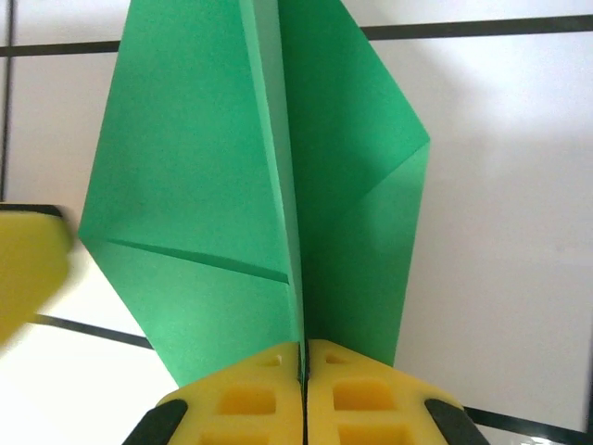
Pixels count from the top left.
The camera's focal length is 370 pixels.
If I'm looking through this camera, how far away is the paper at <205, 185>?
Answer: 9.3 cm, roughly.
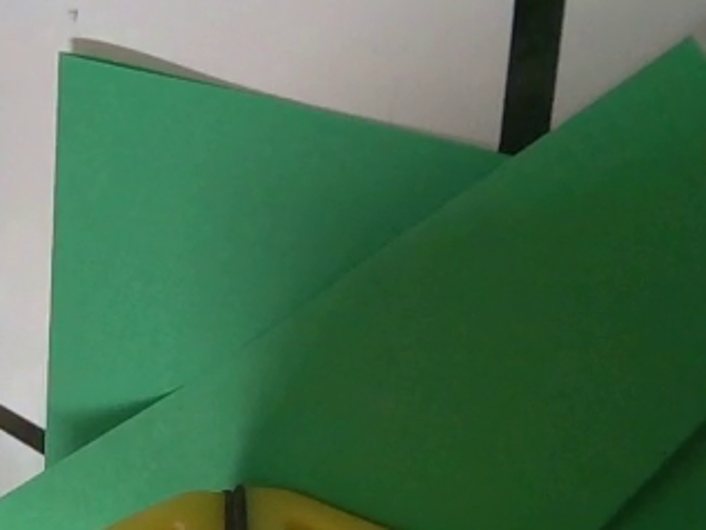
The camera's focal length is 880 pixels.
If I'm looking through this camera, how far away is the paper at <444, 341>?
Answer: 7.6 cm, roughly.
